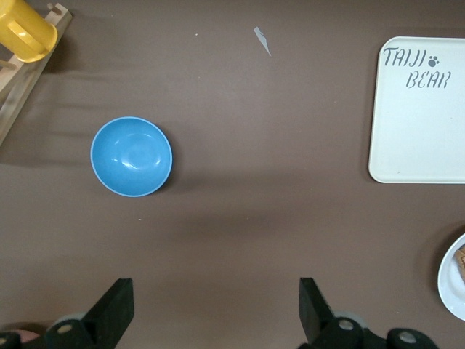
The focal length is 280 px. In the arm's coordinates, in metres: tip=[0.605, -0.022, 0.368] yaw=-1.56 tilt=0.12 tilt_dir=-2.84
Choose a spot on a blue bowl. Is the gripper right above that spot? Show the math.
Blue bowl: pixel (131, 154)
Going straight down, the gripper lands at: (222, 171)
Gap right in the image ≈ -0.164 m
Gap up in the image ≈ 0.037 m
Image right, in the arm's axes = (cos(yaw), sin(yaw)) = (cos(-1.56), sin(-1.56)) = (0.011, -1.000)
Image up, in the arm's axes = (-sin(yaw), cos(yaw)) = (1.000, 0.011)
Move = gap right × image right + gap up × image up = -0.164 × (0.011, -1.000) + 0.037 × (1.000, 0.011) = (0.035, 0.164) m
Target = tip + move = (0.605, -0.022) + (0.035, 0.164) = (0.640, 0.142) m
Length of the move = √(0.035² + 0.164²) = 0.168 m
Lined up (within 0.02 m)? 0.168 ≥ 0.02, so no
